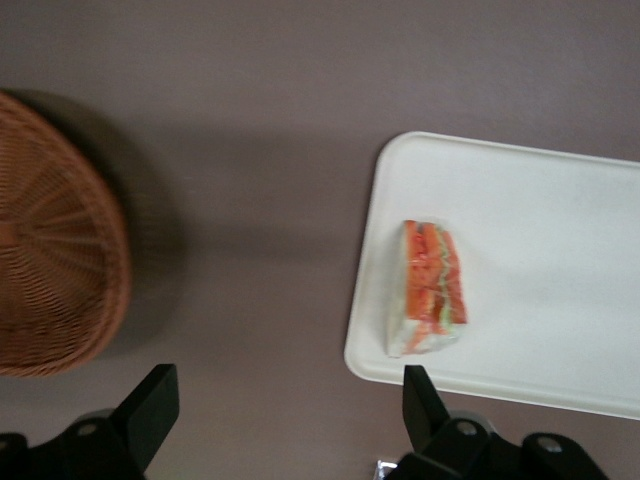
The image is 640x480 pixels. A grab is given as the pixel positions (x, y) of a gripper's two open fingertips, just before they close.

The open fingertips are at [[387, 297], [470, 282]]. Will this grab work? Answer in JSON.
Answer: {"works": true}

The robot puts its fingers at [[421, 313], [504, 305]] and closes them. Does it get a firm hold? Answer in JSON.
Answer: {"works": false, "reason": "finger_hits_object"}

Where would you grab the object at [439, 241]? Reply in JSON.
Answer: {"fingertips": [[390, 292], [474, 299]]}

